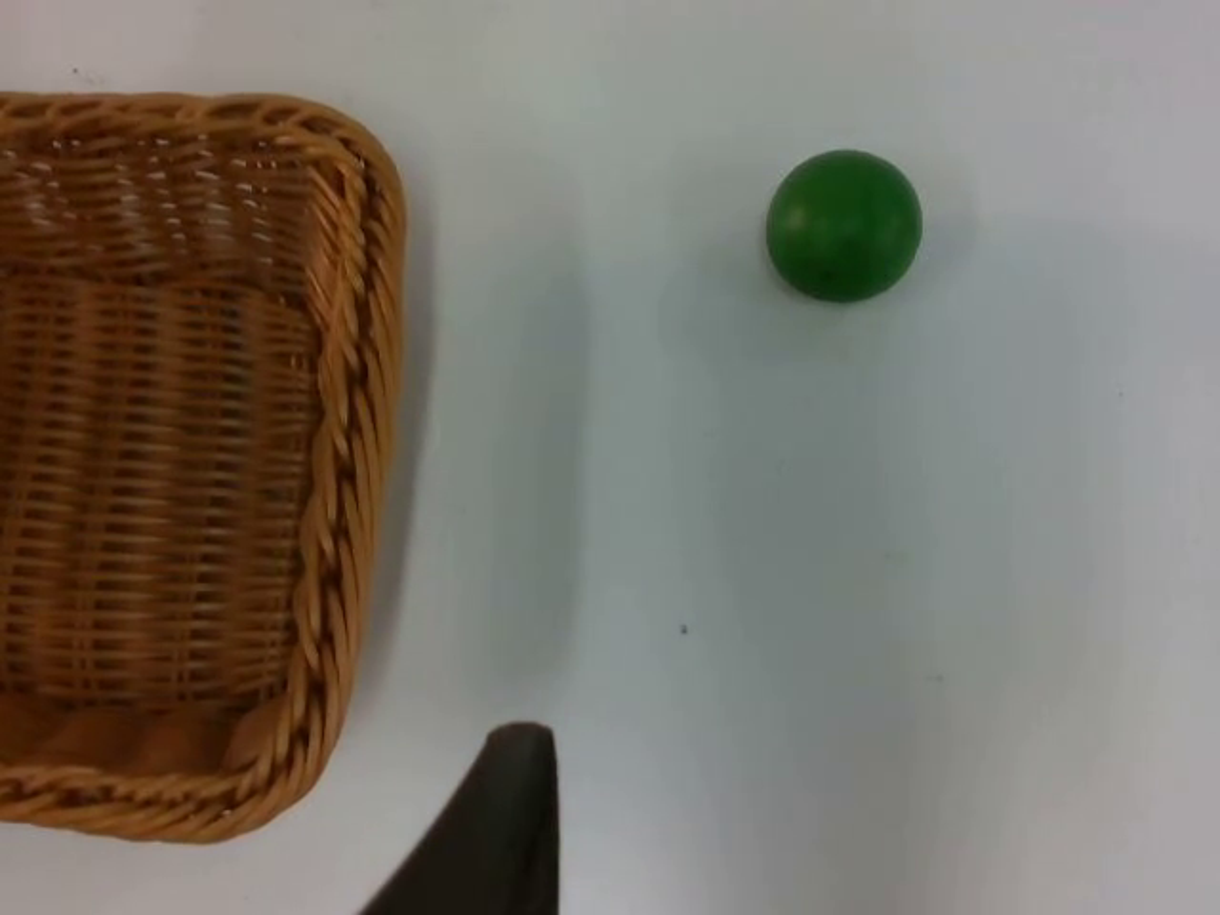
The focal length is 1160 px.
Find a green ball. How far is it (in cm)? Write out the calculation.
Position in the image: (843, 227)
Endpoints: (767, 225), (921, 225)
Apparent span = 921 - 767 = 154 px
True span: about 4.4 cm
Distance = focal length * true span / apparent span = 1160 * 4.4 / 154 = 33.1 cm
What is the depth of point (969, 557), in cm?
34.1
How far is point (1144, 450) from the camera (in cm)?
34.6
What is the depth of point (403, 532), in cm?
34.9
